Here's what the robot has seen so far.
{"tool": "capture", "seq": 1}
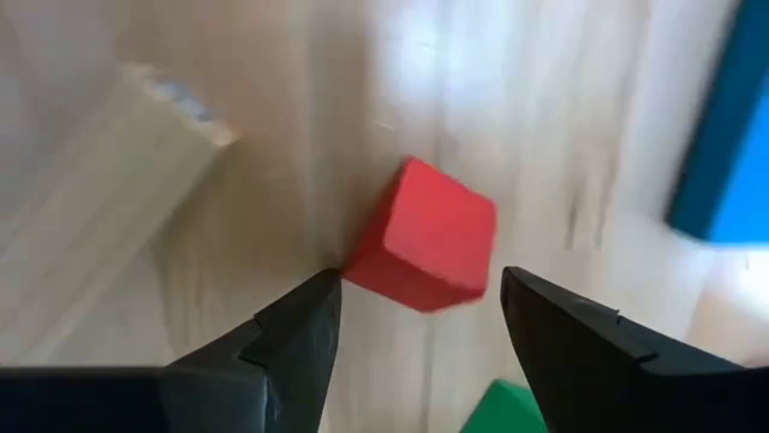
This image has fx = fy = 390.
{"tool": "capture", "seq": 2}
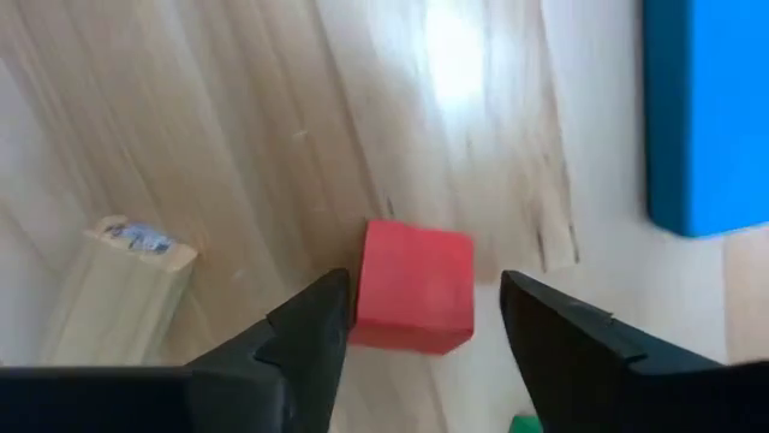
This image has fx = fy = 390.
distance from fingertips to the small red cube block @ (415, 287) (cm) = 1
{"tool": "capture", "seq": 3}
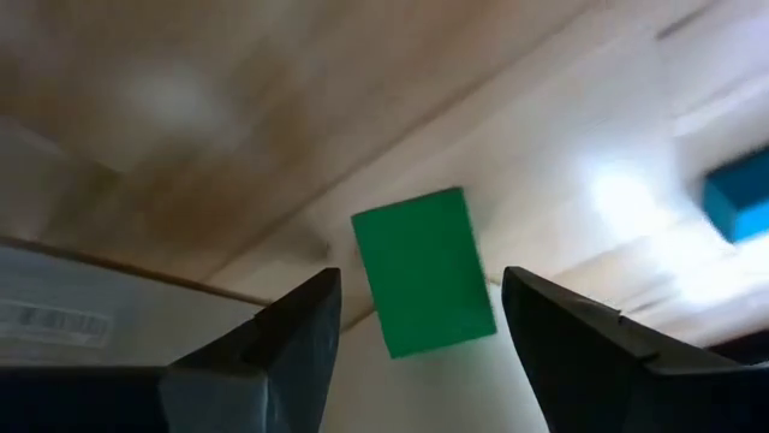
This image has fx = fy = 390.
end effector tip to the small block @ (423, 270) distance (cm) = 1
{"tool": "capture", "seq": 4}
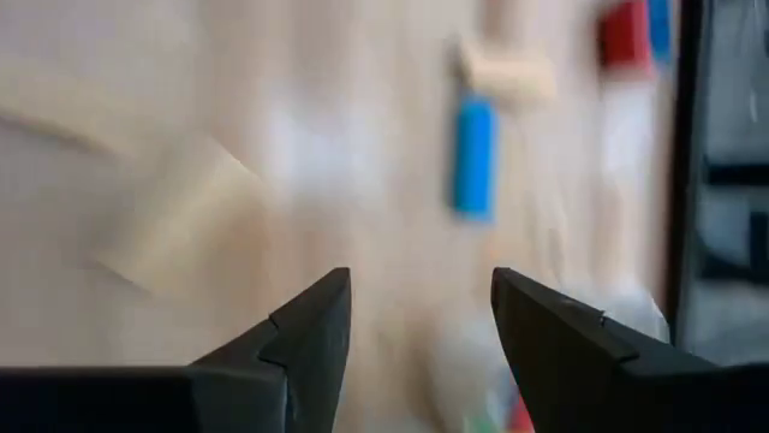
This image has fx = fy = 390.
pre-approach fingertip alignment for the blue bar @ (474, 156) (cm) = 4 right, then 0 up
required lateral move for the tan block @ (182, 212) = left
